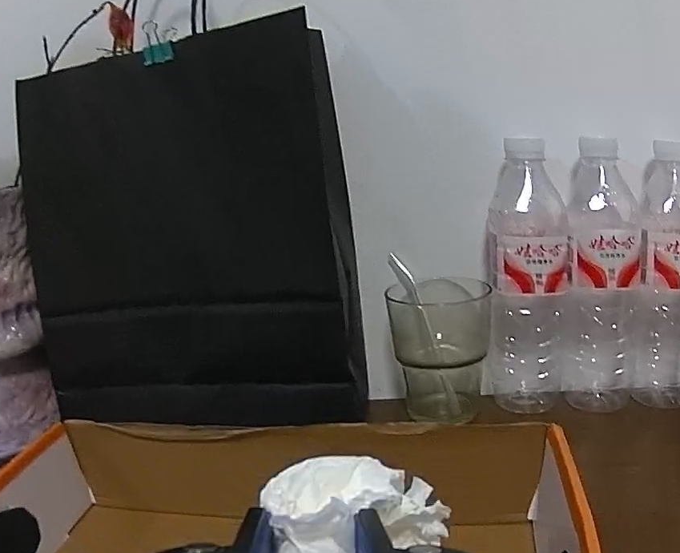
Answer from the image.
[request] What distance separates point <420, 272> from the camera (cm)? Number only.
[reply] 51.7
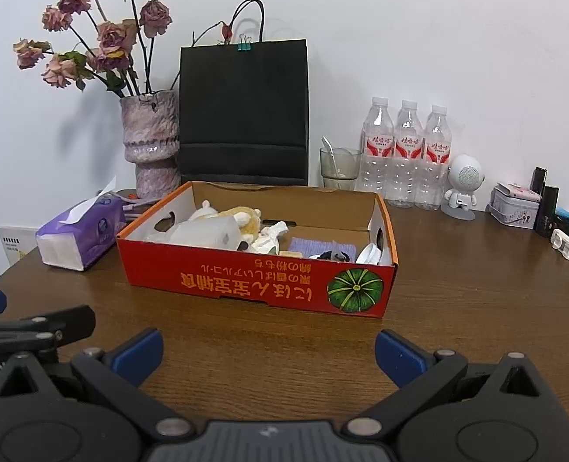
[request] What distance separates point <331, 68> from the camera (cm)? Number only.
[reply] 61.7
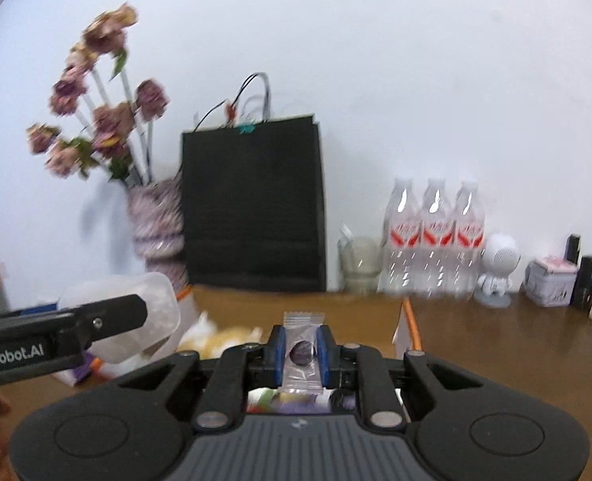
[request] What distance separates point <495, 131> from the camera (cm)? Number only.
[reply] 45.1
